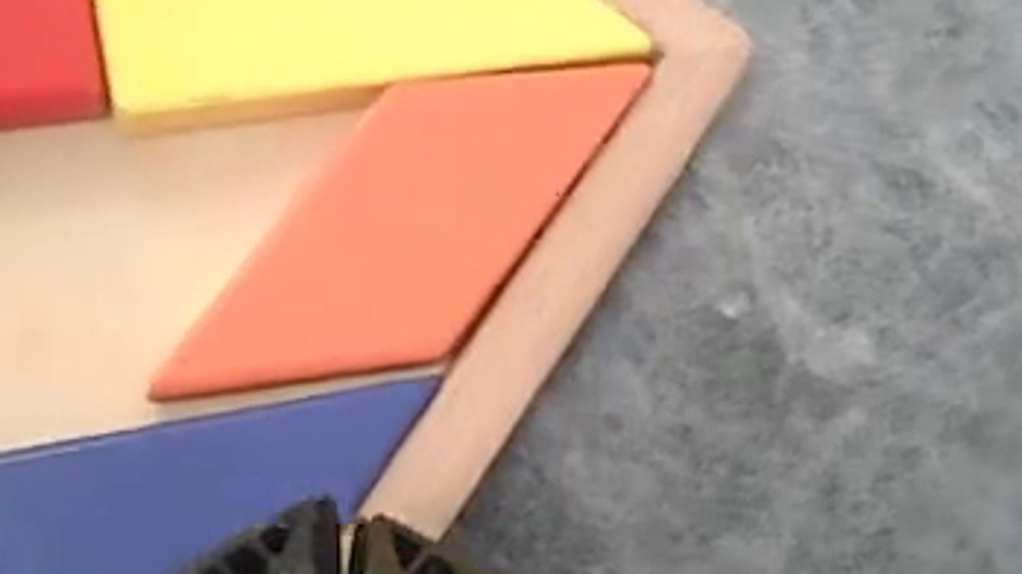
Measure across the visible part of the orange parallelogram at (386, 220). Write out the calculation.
Actual size: about 2.6 cm
Edges: (322, 170), (488, 300)
Apparent size = sqrt((488 - 322)^2 + (300 - 170)^2) = 211 px
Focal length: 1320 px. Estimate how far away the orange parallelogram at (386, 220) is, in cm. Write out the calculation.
Distance = focal length * actual size / apparent size = 1320 * 2.6 / 211 = 16.3 cm
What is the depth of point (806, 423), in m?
0.18
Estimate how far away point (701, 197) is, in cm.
18.1
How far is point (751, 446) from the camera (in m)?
0.18
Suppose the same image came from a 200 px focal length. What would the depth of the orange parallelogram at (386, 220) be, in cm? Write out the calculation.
Distance = focal length * actual size / apparent size = 200 * 2.6 / 211 = 2.5 cm
